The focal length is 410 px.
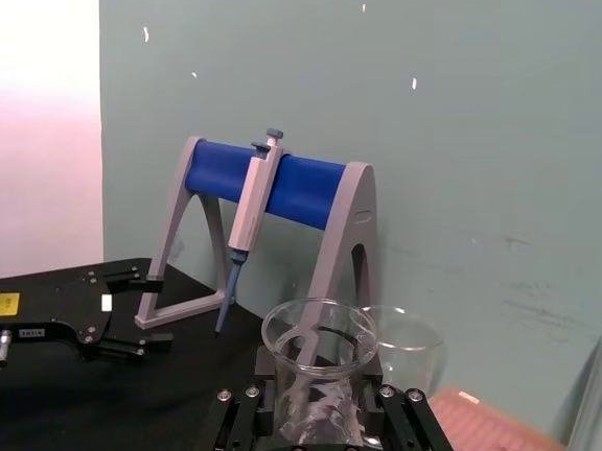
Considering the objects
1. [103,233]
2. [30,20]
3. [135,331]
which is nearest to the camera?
[135,331]

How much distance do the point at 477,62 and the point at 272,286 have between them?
408mm

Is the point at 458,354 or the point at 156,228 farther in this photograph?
the point at 156,228

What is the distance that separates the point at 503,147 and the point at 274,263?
1.174ft

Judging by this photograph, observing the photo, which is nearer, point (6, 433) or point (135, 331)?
point (6, 433)

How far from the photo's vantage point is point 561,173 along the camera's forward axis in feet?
1.177

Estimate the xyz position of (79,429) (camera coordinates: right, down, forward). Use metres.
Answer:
(-0.210, 0.194, 0.384)

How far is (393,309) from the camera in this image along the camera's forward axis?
45.7 cm

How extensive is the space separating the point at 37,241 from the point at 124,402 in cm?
69.7

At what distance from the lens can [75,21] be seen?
2.939ft

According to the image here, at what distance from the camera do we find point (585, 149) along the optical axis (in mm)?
345

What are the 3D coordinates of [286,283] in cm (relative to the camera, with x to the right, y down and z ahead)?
(-2.1, 8.7, 61.5)

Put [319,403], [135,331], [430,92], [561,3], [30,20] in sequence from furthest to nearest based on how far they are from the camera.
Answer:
[30,20], [135,331], [430,92], [561,3], [319,403]

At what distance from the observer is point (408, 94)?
1.480 feet

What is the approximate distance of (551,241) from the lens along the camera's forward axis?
37.0 centimetres

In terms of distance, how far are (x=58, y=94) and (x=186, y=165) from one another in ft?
1.830

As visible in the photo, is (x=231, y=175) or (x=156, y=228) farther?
(x=156, y=228)

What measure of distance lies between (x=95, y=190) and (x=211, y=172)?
0.620 metres

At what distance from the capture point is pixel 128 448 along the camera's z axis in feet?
1.210

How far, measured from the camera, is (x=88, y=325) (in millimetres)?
342

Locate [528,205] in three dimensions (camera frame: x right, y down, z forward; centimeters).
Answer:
(21.0, -1.9, 38.0)

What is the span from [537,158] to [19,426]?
0.539 meters

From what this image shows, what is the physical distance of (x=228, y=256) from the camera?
683 millimetres
